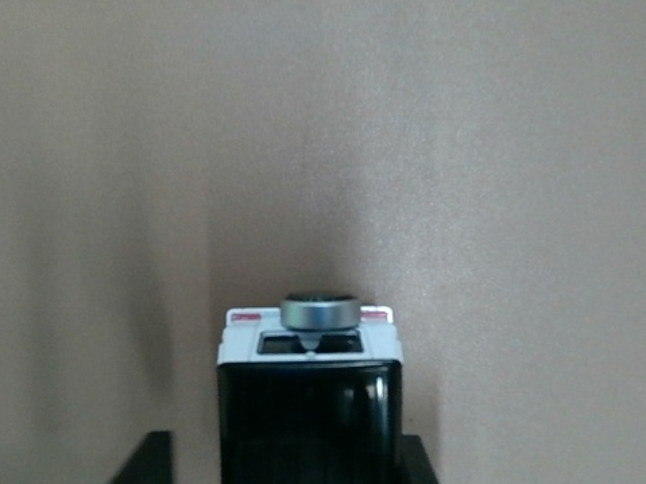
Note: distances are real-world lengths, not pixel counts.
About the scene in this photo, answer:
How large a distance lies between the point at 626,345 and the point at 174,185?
0.518 ft

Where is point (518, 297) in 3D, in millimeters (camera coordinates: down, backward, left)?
(18, -171, -64)

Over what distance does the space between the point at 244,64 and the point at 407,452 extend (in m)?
0.125

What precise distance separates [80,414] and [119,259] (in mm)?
52

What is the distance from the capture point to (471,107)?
6.65 inches

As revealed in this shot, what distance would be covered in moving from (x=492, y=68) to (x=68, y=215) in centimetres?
14.2

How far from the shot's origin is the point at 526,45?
16.9cm

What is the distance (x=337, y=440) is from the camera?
12.0cm

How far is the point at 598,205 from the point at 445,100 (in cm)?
6.1

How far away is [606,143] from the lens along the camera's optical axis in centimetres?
17.1

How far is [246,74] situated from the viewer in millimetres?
165

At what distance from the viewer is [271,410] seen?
0.119 meters

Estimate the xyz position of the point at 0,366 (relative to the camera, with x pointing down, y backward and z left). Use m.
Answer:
(0.040, -0.163, 0.103)

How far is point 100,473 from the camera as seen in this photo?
16.5cm

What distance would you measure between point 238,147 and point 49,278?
73mm

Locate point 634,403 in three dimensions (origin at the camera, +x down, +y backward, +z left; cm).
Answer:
(5.5, -17.3, -10.6)

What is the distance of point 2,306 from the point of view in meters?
0.163

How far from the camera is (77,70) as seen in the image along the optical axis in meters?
0.163
